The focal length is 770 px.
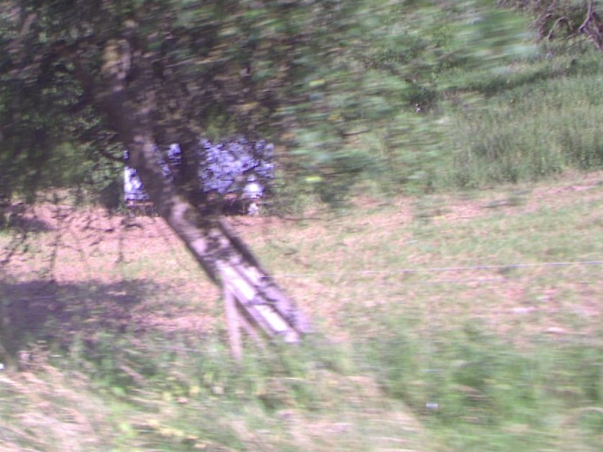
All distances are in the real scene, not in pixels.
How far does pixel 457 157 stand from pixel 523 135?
18.8 m

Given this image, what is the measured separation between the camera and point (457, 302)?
36.3 feet

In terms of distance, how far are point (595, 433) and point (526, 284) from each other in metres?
7.18

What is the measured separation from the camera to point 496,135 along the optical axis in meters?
26.0

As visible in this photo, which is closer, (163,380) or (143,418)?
(143,418)

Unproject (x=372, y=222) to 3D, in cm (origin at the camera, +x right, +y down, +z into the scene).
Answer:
(178, -6, 2102)

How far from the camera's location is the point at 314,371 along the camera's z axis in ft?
18.6

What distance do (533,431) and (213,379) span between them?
218 cm

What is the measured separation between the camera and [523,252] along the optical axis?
14.2 meters

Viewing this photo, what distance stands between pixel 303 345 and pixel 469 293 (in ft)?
19.7

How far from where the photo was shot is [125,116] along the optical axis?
5.93 metres

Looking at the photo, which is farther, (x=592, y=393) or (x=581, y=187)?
(x=581, y=187)

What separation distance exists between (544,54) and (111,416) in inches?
118

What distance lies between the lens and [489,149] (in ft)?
84.5

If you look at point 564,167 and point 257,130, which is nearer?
point 257,130

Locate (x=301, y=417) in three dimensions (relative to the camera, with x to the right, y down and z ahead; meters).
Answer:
(-0.01, 1.23, 5.13)

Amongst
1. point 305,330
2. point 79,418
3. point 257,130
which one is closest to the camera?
point 79,418

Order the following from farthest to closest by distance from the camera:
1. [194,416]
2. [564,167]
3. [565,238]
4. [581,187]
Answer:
[564,167] > [581,187] > [565,238] > [194,416]

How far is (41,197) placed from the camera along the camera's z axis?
19.9ft

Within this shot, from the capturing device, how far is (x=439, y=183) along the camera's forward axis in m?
5.83

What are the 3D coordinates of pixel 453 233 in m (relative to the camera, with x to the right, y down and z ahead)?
(3.15, 0.19, 17.31)

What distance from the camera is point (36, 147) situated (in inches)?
236

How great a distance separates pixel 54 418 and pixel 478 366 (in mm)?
3077
